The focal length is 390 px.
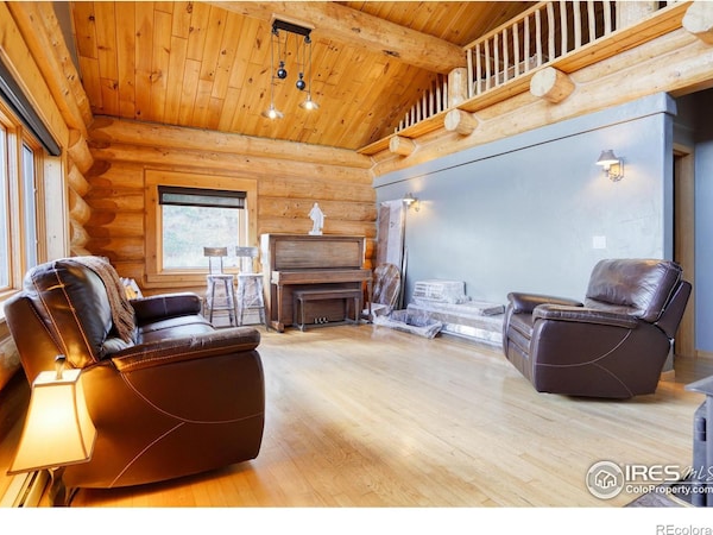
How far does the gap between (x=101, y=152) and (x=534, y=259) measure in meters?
5.39

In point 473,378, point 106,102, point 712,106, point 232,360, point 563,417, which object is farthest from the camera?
point 106,102

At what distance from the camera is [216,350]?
172 centimetres

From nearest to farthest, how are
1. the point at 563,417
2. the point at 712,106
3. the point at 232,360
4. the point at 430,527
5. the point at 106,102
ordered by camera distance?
the point at 430,527, the point at 232,360, the point at 563,417, the point at 712,106, the point at 106,102

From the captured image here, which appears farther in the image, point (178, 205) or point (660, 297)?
point (178, 205)

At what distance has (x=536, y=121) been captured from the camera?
14.0ft

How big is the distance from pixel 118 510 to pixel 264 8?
3.94 metres

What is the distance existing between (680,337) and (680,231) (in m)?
1.08

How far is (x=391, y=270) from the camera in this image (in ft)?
20.7

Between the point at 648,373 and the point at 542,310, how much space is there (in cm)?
81

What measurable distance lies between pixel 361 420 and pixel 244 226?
4214 millimetres

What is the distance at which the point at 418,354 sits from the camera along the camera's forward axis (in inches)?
157

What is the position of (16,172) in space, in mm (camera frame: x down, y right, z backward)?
(-662, -2387, -2723)

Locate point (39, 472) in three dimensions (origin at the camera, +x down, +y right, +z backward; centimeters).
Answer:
(83, -129, -158)

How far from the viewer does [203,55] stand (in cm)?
451

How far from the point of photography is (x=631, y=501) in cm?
165

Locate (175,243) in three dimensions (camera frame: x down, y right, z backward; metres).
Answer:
(-0.35, -2.58, -5.55)

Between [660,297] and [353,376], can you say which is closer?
[660,297]

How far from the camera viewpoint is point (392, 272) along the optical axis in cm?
628

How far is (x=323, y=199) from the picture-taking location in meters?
6.53

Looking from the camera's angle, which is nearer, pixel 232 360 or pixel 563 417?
pixel 232 360

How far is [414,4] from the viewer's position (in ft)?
14.2

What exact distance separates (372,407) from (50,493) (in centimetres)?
172
